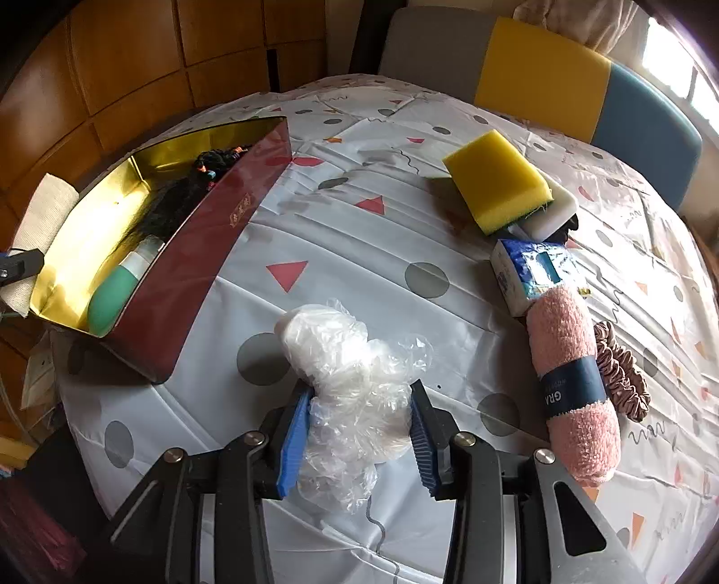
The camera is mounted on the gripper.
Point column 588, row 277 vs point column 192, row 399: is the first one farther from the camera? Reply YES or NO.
YES
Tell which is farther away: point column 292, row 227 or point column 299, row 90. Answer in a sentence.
Seen from the camera, of point column 292, row 227 and point column 299, row 90 the further one is point column 299, row 90.
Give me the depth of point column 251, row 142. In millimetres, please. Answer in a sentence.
Relative to the camera, point column 251, row 142 sits at a depth of 255 mm.
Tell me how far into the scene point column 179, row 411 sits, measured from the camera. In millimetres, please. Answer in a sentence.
Point column 179, row 411 appears at a camera distance of 121 mm.
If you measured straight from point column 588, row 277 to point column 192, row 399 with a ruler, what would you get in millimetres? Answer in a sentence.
The vector from point column 588, row 277 to point column 192, row 399 has a length of 325 mm.
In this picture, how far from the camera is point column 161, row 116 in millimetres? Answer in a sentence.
The picture puts point column 161, row 116 at a depth of 592 mm.
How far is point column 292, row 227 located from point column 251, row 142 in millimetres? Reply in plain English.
Straight-line distance, point column 292, row 227 to point column 251, row 142: 158 mm.
